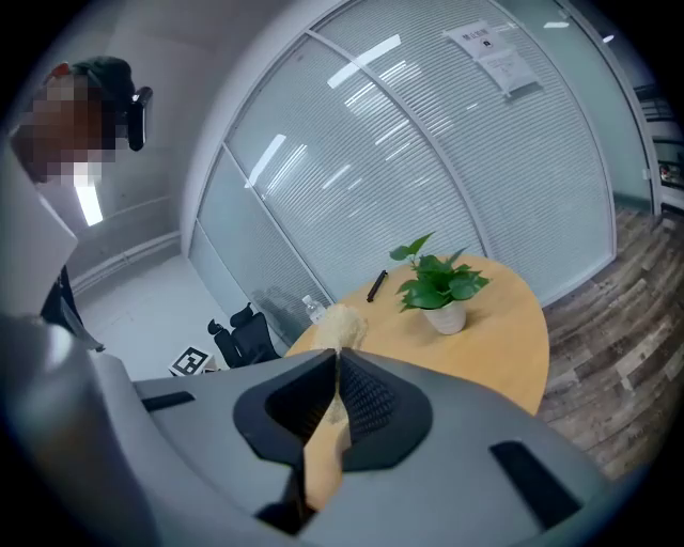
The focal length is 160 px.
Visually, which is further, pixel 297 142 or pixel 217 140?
pixel 217 140

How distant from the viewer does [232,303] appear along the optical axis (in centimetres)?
210.7

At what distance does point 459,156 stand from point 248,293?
222.3cm

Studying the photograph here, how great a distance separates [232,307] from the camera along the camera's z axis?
2164 mm

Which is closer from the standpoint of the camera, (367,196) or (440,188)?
(440,188)

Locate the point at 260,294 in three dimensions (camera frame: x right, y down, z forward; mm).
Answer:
(-904, 266, 1674)

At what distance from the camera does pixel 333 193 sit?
905mm

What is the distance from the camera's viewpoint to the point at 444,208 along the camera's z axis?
2.322 feet

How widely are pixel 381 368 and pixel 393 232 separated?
0.873 metres

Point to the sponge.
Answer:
(336,317)

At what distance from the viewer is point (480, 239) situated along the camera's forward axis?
686 mm

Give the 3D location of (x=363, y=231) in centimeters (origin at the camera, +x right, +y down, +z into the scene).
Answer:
(13.2, -23.2, 93.1)

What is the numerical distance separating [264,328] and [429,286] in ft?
4.912

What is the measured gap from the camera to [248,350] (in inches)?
54.88

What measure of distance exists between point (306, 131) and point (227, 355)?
2.472 meters

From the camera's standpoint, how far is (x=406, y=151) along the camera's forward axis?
2.171 ft

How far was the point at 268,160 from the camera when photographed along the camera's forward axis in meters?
0.965

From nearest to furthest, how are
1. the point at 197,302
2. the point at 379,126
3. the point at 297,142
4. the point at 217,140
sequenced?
the point at 379,126
the point at 297,142
the point at 217,140
the point at 197,302
